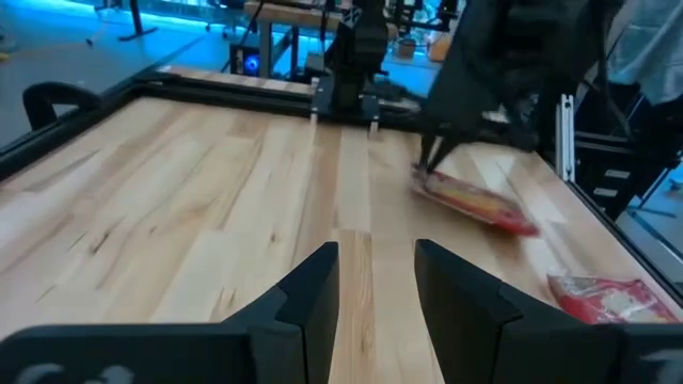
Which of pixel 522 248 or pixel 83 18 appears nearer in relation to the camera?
pixel 522 248

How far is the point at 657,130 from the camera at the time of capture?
2.176 ft

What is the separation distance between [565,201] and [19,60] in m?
3.796

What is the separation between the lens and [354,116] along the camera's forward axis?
2.048ft

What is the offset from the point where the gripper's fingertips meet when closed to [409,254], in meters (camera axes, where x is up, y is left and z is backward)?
(-0.045, -0.059, -0.264)

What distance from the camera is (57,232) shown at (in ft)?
1.068

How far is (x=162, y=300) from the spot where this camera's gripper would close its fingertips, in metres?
0.246

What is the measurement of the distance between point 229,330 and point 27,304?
0.332 meters

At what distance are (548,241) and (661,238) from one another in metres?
2.640

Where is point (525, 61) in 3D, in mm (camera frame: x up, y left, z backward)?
(121, -164, -312)

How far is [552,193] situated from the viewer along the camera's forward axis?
1.752ft

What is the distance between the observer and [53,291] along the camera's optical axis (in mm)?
274

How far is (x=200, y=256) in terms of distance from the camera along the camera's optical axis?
328 millimetres

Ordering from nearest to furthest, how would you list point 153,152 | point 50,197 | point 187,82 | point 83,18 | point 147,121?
point 50,197 < point 153,152 < point 147,121 < point 187,82 < point 83,18

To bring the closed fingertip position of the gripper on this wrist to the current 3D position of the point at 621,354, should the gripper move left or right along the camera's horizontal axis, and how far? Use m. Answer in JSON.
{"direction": "right", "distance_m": 0.019}

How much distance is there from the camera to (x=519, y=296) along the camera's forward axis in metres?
0.068

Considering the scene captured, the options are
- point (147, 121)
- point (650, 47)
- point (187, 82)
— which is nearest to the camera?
point (147, 121)

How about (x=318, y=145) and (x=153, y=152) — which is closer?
(x=153, y=152)

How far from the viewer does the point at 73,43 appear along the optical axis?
3.236 meters

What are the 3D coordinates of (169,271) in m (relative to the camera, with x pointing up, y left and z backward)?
(-0.069, 0.157, -0.307)

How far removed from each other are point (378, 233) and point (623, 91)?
2941 mm

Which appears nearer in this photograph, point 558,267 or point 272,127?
point 558,267

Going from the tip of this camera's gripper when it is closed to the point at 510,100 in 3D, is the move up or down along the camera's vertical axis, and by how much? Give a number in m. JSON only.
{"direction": "up", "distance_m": 0.111}

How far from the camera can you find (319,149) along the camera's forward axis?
544 mm

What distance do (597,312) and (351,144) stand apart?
1.288 ft

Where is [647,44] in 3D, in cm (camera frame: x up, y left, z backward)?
(98.7, -198.2, -224.3)

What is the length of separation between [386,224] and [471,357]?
0.344 m
